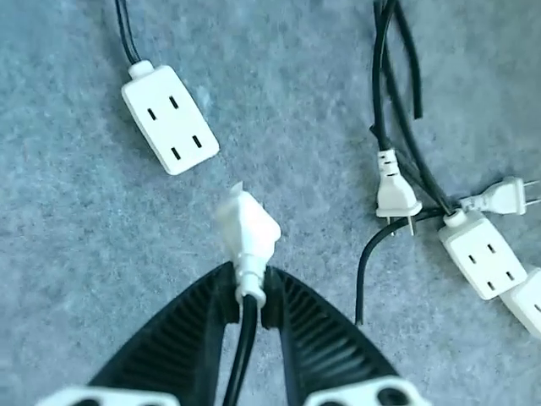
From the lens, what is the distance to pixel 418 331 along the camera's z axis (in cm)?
24.6

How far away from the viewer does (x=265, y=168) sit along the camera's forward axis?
0.215 m

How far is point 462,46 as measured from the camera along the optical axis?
23.2 cm

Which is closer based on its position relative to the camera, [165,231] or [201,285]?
[201,285]

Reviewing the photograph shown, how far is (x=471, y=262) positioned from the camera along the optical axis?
0.736ft

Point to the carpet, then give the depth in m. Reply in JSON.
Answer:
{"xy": [77, 220], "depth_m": 0.199}

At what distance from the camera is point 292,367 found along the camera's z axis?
0.087 meters

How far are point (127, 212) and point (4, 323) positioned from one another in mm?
85

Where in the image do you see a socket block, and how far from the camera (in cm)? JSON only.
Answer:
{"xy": [483, 255], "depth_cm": 22.3}

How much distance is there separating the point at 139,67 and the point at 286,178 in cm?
9.4

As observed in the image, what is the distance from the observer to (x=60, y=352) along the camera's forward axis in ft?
0.675

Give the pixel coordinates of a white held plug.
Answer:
[247, 227]

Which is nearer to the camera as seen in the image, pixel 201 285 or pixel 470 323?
pixel 201 285

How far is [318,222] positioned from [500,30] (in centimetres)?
16.5

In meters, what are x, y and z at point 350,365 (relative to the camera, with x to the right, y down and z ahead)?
(0.016, 0.036, 0.085)

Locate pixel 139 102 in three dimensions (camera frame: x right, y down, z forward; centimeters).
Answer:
(-6.7, -4.8, 18.2)

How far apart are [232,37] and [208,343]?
166 mm

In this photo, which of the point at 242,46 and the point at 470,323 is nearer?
the point at 242,46

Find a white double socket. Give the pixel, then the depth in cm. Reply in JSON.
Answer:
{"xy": [170, 118], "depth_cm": 18.5}

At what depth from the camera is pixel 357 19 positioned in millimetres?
217

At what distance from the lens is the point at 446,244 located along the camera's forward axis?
0.226 m
